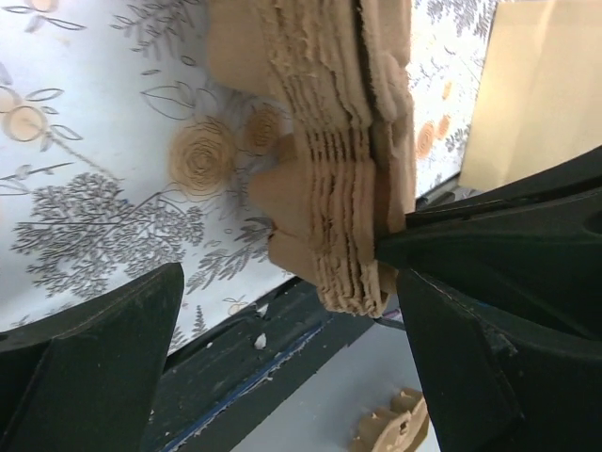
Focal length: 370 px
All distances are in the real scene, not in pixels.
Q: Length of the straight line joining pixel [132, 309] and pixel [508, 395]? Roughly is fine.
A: 95 mm.
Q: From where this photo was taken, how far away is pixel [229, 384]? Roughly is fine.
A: 273 mm.
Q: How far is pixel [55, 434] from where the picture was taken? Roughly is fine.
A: 73 mm.
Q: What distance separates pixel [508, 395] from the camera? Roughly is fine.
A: 74 mm.
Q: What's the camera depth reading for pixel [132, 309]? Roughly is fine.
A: 104 mm.
